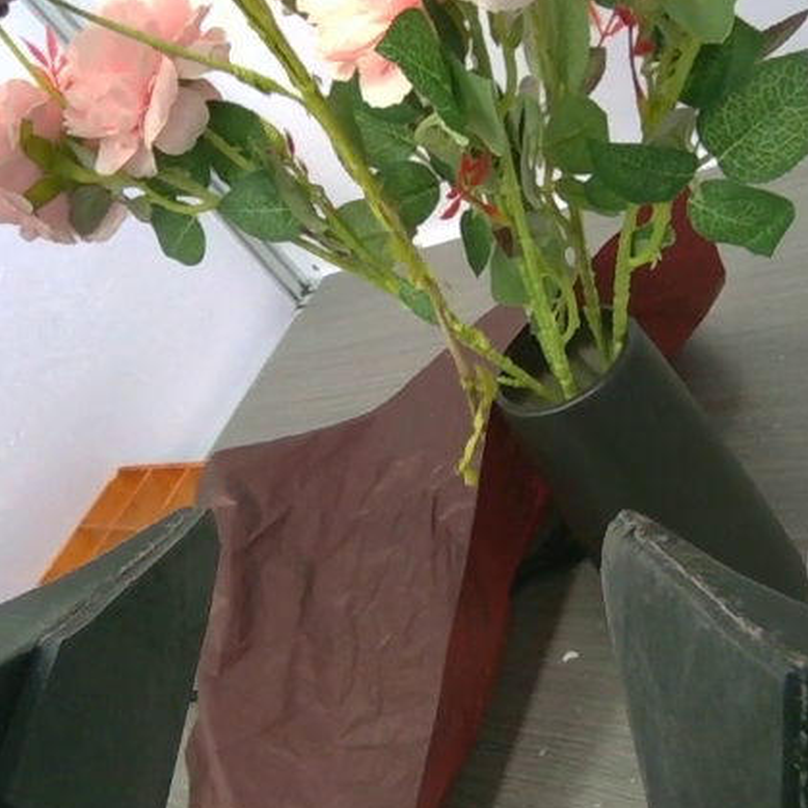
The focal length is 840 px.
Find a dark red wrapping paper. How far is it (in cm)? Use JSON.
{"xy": [371, 552], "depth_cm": 70.0}
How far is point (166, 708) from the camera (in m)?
0.122
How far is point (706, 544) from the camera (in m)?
0.394
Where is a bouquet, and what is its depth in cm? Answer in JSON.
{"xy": [473, 41], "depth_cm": 24.5}
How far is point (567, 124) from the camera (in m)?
0.279
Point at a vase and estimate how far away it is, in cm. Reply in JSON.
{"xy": [625, 450], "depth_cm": 35.9}
